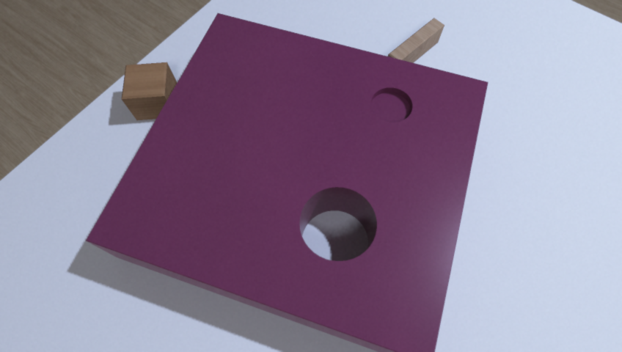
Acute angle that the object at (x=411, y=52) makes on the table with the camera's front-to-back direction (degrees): 48
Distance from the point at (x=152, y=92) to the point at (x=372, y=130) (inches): 5.9
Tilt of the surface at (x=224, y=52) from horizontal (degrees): 0
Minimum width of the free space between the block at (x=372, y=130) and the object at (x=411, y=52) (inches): 0.6
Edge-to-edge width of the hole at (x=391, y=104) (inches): 1.0
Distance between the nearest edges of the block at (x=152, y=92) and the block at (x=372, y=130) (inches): 0.4
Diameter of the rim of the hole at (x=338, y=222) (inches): 1.7
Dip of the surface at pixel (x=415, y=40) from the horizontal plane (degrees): 0
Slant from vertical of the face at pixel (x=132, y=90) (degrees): 90
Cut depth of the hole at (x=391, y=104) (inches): 0.2
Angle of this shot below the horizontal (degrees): 65
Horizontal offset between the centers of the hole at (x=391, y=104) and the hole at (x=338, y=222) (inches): 3.3
